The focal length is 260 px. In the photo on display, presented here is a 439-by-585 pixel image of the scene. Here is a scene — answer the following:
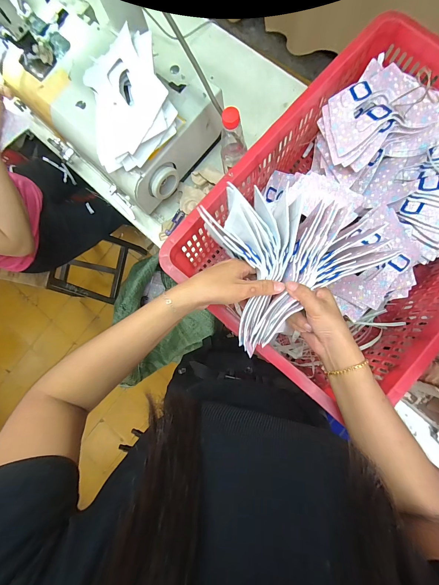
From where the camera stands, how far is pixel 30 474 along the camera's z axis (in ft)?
0.665

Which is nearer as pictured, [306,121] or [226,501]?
[226,501]

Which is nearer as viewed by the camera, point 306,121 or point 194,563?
point 194,563

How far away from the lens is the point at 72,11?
1.863ft

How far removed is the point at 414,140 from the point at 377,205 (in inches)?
5.41

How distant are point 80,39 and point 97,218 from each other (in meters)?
0.435

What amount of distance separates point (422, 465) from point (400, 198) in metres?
0.446

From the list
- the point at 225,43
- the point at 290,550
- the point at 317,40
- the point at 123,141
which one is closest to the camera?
the point at 290,550

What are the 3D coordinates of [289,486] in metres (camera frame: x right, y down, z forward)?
(0.055, 0.154, 0.206)

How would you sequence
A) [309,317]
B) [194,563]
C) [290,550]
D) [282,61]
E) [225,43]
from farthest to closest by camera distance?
[282,61] → [225,43] → [309,317] → [290,550] → [194,563]

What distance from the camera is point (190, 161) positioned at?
60.9cm

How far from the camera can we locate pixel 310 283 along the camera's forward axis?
14.04 inches

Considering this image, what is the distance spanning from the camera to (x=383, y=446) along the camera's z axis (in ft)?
1.011

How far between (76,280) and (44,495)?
4.607 feet

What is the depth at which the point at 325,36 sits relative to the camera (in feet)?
4.243

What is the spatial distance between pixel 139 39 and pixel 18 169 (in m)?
0.662

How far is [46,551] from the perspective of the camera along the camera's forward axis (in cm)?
15.3

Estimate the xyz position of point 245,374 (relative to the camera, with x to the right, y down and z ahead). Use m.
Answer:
(0.045, 0.142, 0.447)

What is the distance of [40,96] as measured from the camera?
566 millimetres

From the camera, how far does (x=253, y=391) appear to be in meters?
0.411

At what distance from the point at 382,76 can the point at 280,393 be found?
0.592 m

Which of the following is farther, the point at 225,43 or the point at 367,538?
the point at 225,43

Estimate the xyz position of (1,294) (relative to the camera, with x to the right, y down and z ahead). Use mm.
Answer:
(-1286, 14, 1530)
